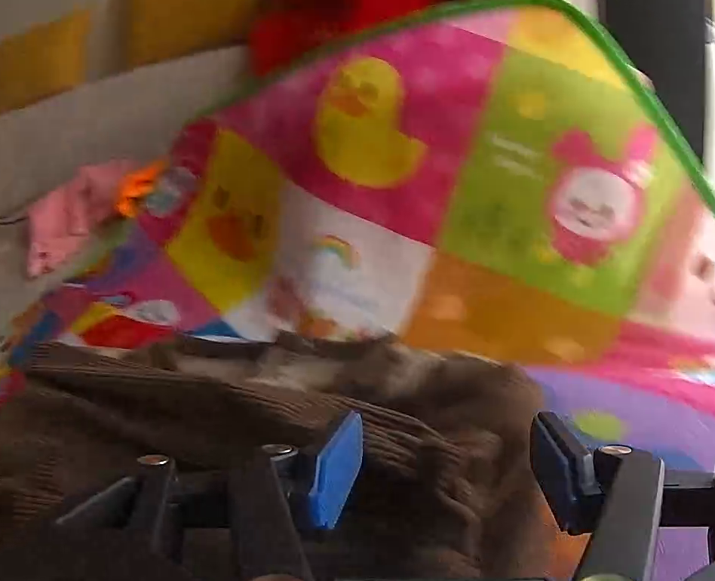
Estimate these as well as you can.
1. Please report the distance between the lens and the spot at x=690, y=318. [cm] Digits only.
42.1
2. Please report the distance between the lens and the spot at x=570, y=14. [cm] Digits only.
39.4
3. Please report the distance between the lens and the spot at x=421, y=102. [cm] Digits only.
46.6
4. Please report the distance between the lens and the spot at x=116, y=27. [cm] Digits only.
129.3
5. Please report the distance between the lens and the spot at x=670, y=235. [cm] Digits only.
43.9
